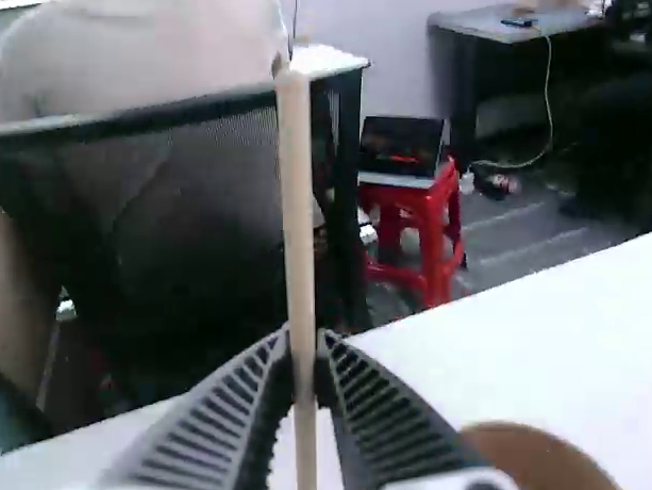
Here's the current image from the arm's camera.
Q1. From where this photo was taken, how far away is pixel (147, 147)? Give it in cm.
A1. 60.1 centimeters

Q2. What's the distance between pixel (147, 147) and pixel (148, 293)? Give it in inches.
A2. 10.0 inches

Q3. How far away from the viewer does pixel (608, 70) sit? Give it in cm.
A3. 203.3 centimeters

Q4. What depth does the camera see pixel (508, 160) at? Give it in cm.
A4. 241.0 centimeters

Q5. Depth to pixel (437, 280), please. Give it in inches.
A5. 59.9 inches

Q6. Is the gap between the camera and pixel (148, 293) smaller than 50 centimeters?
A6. no

